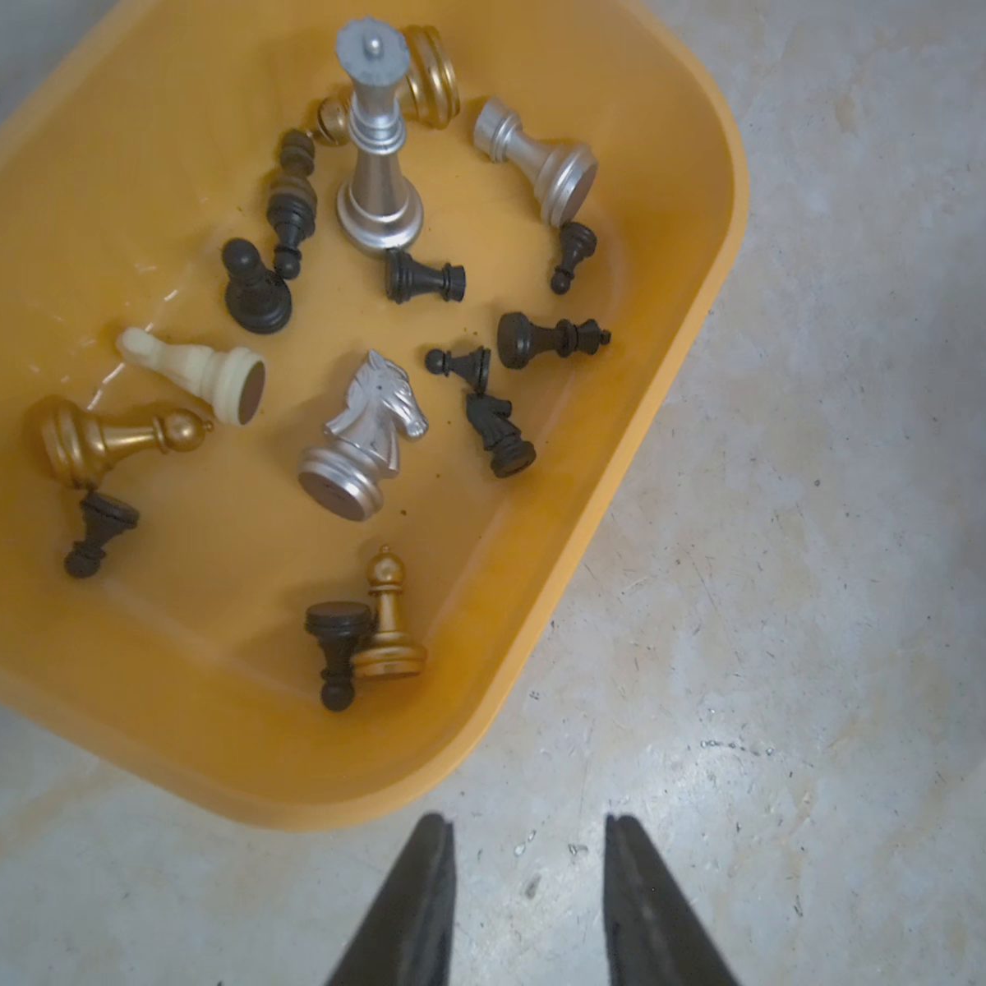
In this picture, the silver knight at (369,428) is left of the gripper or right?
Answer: left
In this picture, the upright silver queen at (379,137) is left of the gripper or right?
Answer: left
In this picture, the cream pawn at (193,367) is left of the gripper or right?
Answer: left
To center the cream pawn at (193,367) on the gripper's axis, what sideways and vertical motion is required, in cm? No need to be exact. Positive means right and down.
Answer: [-10, -5]
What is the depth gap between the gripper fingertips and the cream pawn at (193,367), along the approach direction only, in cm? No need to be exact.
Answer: 11
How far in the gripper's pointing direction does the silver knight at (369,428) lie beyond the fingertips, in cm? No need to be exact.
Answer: 11
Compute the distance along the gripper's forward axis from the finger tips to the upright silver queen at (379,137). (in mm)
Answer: 131
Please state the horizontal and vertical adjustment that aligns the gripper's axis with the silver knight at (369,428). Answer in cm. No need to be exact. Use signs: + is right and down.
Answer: [-5, -3]
